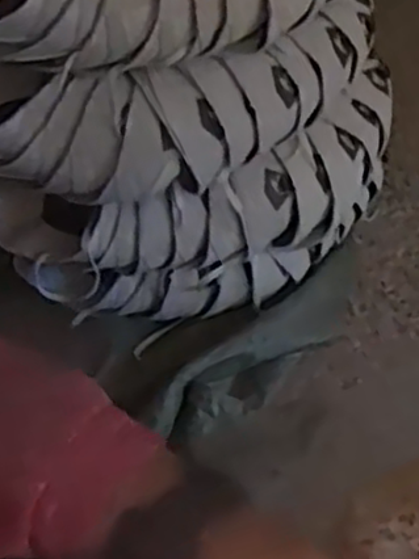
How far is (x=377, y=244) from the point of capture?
3.512ft

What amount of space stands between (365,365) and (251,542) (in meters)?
0.686

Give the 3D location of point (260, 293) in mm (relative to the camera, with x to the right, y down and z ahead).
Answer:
(62, 16, 1003)

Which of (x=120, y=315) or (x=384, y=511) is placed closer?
(x=384, y=511)

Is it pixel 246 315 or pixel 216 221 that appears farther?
pixel 246 315

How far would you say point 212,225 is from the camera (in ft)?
2.908

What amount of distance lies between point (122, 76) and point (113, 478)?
0.519 metres

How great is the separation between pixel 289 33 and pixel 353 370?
16.01 inches

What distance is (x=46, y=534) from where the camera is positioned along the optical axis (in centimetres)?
34.5

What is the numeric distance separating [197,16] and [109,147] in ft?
0.514

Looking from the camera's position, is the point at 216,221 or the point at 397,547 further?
the point at 216,221

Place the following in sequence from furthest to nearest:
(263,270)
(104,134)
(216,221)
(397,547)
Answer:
(263,270) → (216,221) → (104,134) → (397,547)

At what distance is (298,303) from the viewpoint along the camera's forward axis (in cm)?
98.5

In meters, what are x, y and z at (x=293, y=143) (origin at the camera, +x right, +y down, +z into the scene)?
(0.089, -0.144, 0.878)

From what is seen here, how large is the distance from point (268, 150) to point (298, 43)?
118 millimetres

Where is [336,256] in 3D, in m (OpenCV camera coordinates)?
(0.161, -0.029, 1.051)

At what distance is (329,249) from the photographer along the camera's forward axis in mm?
1046

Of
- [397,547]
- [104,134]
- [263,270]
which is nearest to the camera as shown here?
[397,547]

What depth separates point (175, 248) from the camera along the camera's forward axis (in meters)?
0.917

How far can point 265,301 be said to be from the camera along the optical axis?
101.5 centimetres

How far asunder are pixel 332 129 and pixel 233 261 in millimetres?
188

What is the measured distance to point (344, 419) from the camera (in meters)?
0.955

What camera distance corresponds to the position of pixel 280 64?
0.802 meters
